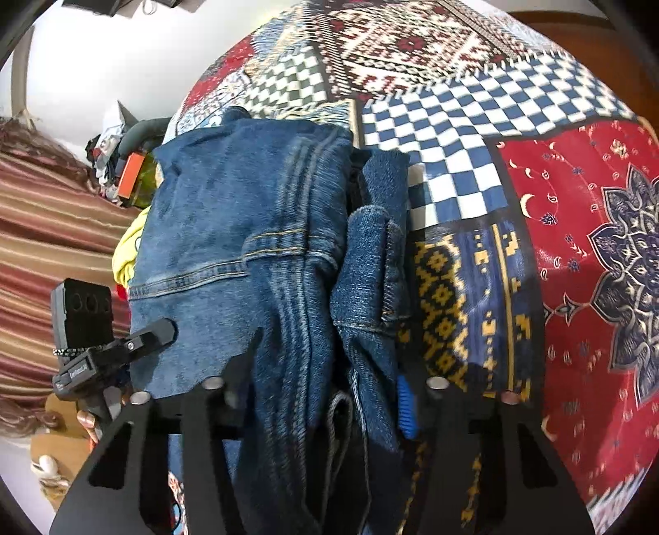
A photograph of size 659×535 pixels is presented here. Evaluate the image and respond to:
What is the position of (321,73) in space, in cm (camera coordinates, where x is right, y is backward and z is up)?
(0.1, -22.0, 22.2)

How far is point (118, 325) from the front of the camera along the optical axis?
130.6cm

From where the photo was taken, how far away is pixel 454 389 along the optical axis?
0.072 metres

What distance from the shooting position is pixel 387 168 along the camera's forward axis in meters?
0.126

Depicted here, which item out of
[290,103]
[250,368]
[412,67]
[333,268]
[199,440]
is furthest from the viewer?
[290,103]

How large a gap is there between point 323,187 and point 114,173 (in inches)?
66.61

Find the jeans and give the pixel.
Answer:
(255, 230)

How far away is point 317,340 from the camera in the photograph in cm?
9.9

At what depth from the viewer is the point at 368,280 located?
4.03 inches

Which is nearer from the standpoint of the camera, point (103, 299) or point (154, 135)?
point (103, 299)

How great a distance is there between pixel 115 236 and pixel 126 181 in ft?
1.731

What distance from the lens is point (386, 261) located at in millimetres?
105

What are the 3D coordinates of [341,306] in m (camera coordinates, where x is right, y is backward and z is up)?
(0.008, -0.103, -0.014)

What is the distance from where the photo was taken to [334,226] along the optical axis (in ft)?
0.383

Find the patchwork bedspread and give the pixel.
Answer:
(577, 230)

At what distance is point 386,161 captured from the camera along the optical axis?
0.418 feet

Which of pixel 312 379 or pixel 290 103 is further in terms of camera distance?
pixel 290 103

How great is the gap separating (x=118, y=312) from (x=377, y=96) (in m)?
1.896

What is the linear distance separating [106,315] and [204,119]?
411 mm
